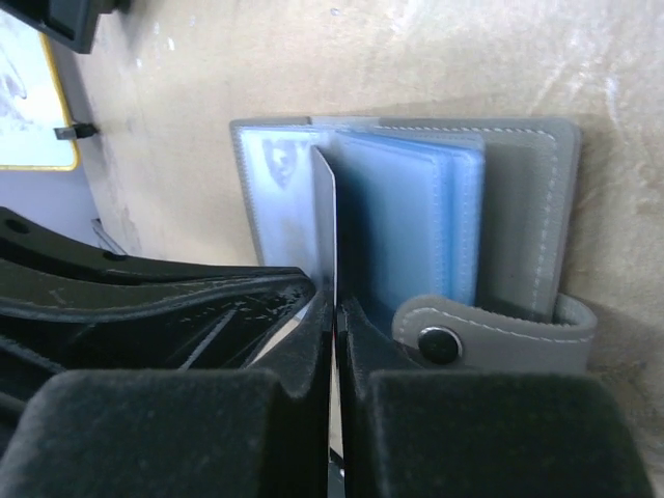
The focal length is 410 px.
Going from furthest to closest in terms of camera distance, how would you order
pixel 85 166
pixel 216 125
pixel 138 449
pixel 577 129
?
pixel 85 166
pixel 216 125
pixel 577 129
pixel 138 449

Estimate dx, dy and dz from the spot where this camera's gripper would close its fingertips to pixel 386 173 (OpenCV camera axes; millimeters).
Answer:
(15, -39, -33)

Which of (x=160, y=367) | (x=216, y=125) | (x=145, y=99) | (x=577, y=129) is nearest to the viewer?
(x=577, y=129)

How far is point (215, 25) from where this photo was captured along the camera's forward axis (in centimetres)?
19.5

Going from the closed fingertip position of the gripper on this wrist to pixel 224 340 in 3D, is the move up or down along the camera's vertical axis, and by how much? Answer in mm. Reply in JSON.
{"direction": "down", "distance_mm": 20}

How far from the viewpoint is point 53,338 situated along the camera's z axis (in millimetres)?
129

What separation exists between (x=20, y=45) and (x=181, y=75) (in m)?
0.332

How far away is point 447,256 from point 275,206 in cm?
10.4

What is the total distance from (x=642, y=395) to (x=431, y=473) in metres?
0.095

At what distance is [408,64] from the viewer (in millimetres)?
119

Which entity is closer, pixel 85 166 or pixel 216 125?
pixel 216 125

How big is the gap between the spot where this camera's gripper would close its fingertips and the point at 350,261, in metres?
0.014

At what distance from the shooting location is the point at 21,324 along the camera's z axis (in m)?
0.121

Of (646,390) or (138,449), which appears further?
(646,390)

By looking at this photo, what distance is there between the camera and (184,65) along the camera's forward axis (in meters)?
0.237

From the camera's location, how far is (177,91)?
0.256 meters

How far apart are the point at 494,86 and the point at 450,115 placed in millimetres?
15

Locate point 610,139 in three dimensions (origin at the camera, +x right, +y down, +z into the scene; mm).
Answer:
(58, -24, 85)

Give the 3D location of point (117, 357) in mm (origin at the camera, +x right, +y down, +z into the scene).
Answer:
(-80, 37, 146)

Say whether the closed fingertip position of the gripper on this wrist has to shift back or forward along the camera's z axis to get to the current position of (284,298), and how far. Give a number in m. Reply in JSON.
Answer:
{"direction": "forward", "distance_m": 0.023}

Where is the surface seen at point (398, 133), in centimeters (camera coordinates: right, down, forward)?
(1.8, -3.7, 12.4)

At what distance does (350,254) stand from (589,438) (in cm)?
12.1

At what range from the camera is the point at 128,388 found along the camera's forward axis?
3.3cm

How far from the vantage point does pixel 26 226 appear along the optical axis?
0.480 feet

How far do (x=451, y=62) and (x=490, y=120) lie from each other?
0.021m

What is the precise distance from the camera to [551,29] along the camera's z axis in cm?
8.7

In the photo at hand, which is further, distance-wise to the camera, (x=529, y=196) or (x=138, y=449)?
(x=529, y=196)
